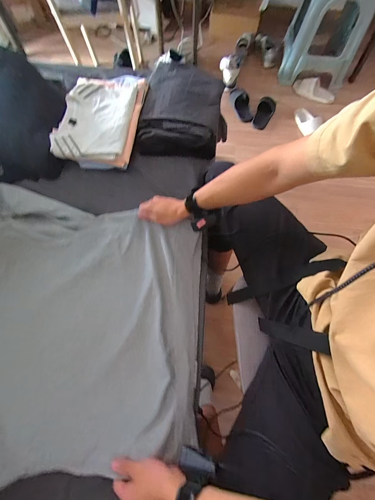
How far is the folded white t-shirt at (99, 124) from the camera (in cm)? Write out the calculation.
Edge pixels: (50, 134), (127, 134)
Real size ≈ 25.7 cm
Size in the image = 127 − 50 = 77 px
Focal length ≈ 220 px
Depth = focal length × real size / size in the image = 220 × 25.7 / 77 = 73.4 cm
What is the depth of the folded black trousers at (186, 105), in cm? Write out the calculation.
Edge pixels: (181, 63), (181, 157)
Real size ≈ 31.4 cm
Size in the image = 157 − 63 = 94 px
Depth = focal length × real size / size in the image = 220 × 31.4 / 94 = 73.5 cm
